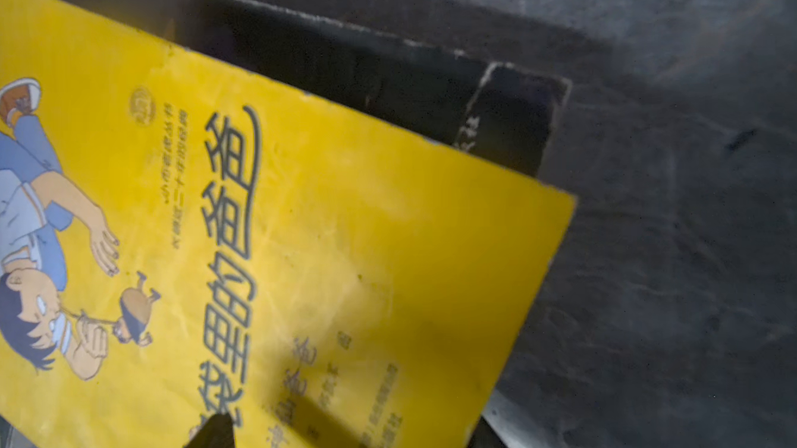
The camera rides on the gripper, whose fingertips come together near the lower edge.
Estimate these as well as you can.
Question: For alignment with the yellow book seen at [188, 245], is a left correction of the hand required?
[A] No
[B] Yes
Answer: B

Question: Up or down in the image to point at the yellow book seen at [188, 245]?
[A] up
[B] down
Answer: A

